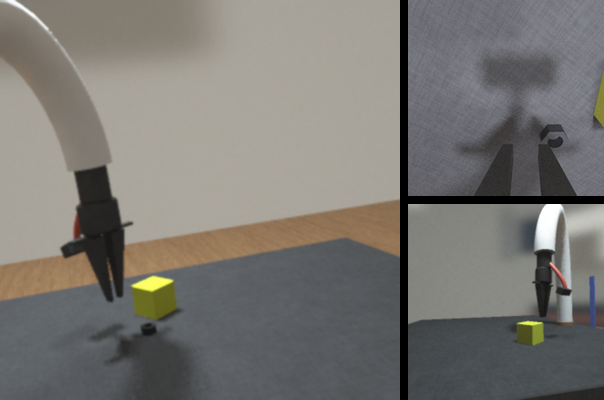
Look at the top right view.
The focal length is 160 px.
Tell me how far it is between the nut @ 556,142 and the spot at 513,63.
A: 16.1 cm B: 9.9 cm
B: 9.9 cm
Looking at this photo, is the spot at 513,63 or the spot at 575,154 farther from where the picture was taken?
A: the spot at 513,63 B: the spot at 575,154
B: the spot at 575,154
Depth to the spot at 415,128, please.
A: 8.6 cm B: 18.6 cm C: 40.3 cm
B: 18.6 cm
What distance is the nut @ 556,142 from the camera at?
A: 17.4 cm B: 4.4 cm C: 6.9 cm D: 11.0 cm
A: 17.4 cm
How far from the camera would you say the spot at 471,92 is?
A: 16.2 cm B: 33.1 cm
A: 16.2 cm
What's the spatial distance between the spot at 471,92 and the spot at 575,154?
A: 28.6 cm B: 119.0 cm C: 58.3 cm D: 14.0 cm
D: 14.0 cm
